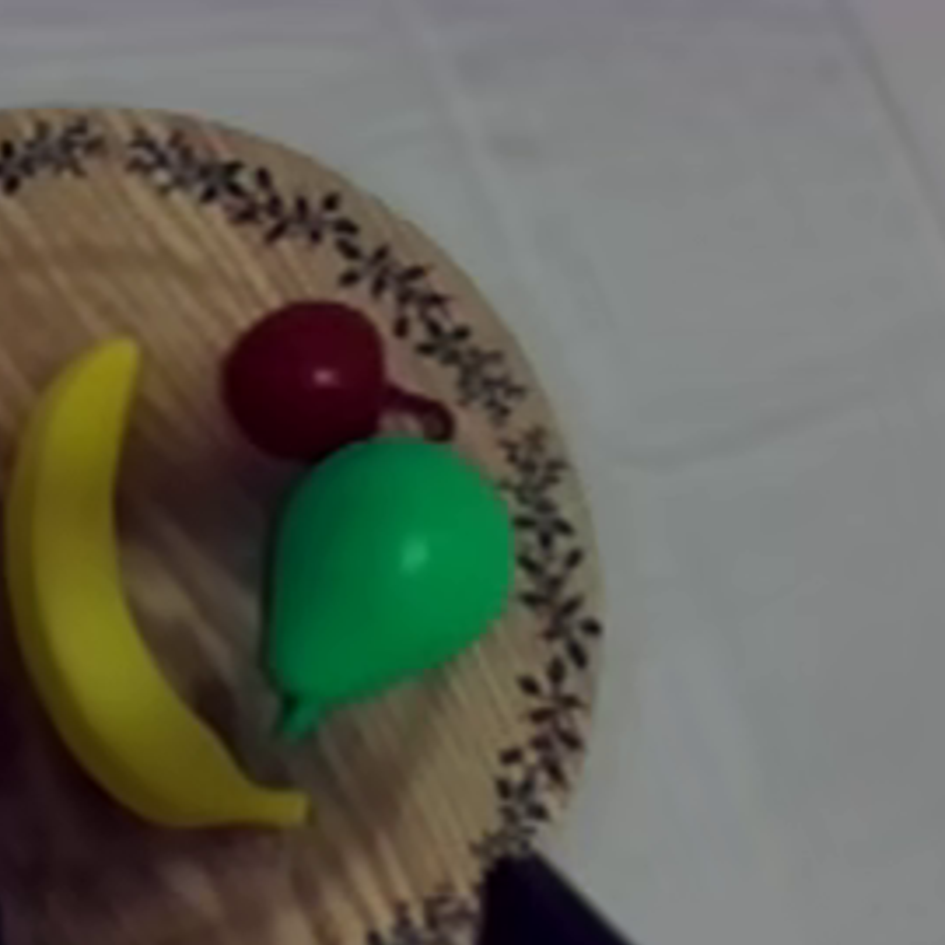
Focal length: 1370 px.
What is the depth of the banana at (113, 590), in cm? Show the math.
Physical size: about 12.4 cm
Edge pixels: (42, 398), (201, 825)
Apparent size = sqrt((201 - 42)^2 + (825 - 398)^2) = 456 px
Depth = focal length * physical size / apparent size = 1370 * 12.4 / 456 = 37.3 cm
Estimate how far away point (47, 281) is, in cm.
39.3
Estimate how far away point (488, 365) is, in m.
0.417
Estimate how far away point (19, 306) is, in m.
0.391
